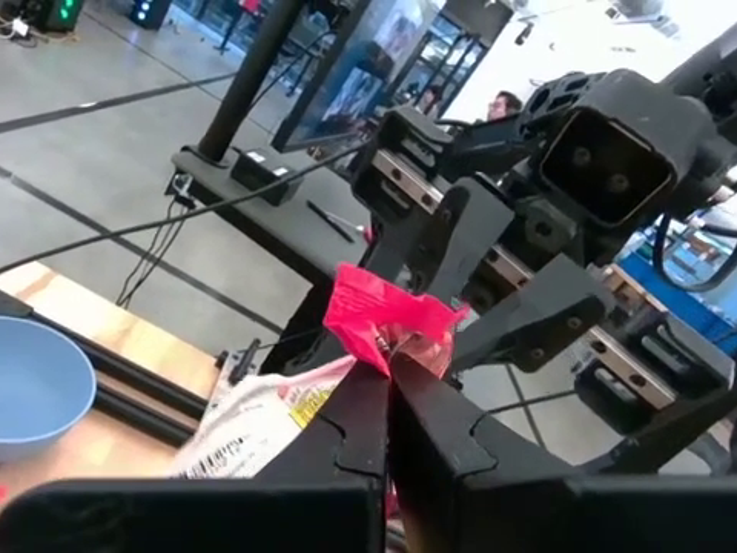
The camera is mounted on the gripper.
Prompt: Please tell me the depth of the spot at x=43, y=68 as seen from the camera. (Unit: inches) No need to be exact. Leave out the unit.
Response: 122

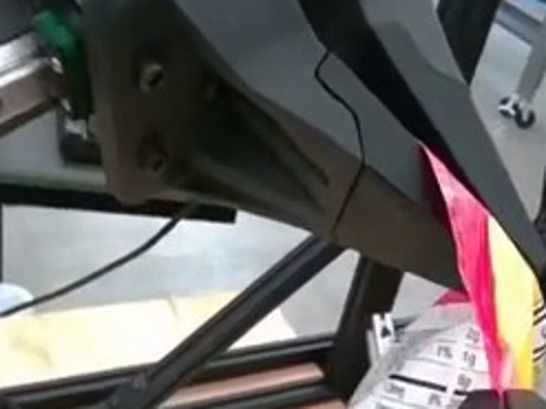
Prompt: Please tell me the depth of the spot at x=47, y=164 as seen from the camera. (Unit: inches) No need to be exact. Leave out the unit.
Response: 32

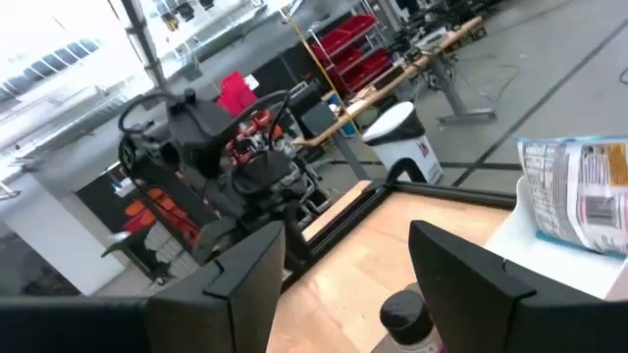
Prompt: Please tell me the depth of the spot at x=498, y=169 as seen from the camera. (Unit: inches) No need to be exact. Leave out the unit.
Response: 83

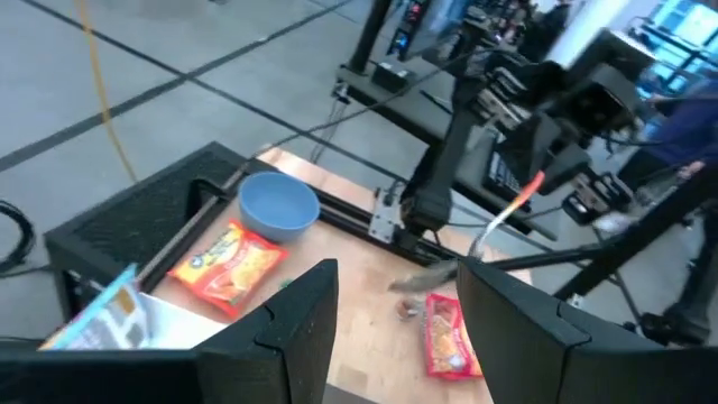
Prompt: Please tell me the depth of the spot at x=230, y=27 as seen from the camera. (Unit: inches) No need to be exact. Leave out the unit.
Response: 130

